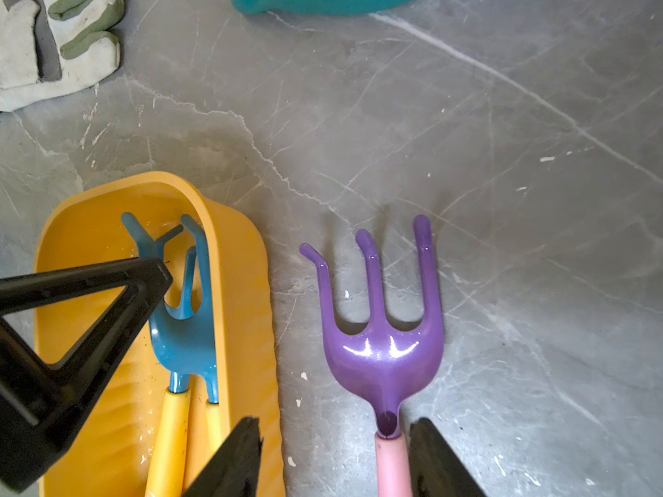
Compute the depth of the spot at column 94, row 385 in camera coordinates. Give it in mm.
127 millimeters
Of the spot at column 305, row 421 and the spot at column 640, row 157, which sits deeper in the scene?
the spot at column 305, row 421
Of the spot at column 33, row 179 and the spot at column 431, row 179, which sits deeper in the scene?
the spot at column 33, row 179
